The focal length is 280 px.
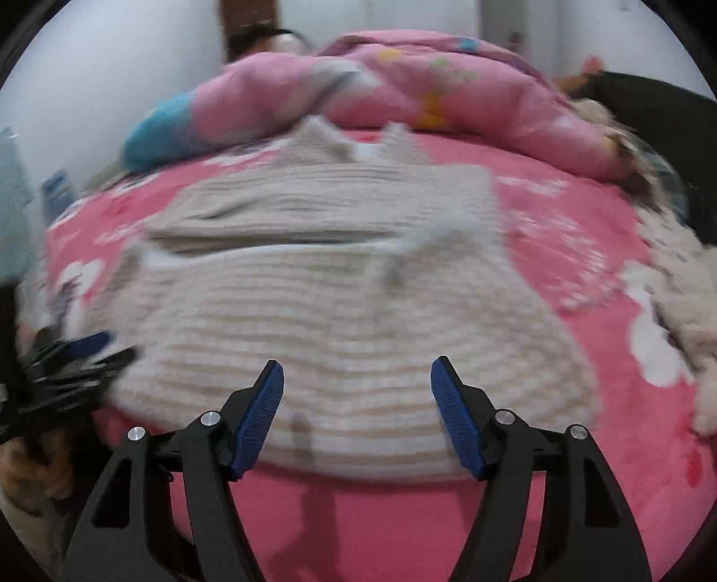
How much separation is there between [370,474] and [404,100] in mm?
676

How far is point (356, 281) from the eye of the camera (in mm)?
196

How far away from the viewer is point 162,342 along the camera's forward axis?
0.16 metres

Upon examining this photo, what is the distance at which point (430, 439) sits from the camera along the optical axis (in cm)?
12.0

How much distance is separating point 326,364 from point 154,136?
0.90 metres

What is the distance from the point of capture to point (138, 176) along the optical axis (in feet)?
2.11

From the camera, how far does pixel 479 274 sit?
7.30 inches

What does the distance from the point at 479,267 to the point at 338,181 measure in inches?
7.00

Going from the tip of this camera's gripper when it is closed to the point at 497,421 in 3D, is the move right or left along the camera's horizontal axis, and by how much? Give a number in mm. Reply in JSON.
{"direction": "right", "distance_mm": 40}

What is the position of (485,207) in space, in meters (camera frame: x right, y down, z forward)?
(0.122, -0.083, 0.230)

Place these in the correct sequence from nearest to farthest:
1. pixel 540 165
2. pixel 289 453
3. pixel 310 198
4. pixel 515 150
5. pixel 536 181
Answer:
pixel 289 453 < pixel 310 198 < pixel 536 181 < pixel 540 165 < pixel 515 150

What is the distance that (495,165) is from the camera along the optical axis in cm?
39.9

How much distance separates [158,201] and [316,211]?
39.7cm

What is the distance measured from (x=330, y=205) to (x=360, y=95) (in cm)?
47.6

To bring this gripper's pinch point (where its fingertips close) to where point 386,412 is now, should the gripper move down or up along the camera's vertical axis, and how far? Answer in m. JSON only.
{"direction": "down", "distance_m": 0.026}

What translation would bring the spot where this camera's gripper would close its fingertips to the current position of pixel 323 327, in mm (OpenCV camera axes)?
(-21, -16, 44)

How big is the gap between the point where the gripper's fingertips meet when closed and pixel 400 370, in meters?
0.04

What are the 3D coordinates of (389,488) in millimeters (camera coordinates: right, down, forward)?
(18, 103, 121)

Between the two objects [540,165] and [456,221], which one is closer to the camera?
[456,221]

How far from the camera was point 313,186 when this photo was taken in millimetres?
273

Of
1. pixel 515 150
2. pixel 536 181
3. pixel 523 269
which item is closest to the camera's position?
pixel 523 269

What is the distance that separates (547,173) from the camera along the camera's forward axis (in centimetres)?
39.2

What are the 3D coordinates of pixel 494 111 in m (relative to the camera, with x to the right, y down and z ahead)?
(0.306, -0.409, 0.452)

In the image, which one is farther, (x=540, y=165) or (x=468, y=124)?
(x=468, y=124)

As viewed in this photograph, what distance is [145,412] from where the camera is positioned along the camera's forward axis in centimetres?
12.5

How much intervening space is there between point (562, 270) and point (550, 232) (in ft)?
0.20

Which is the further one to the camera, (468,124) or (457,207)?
(468,124)
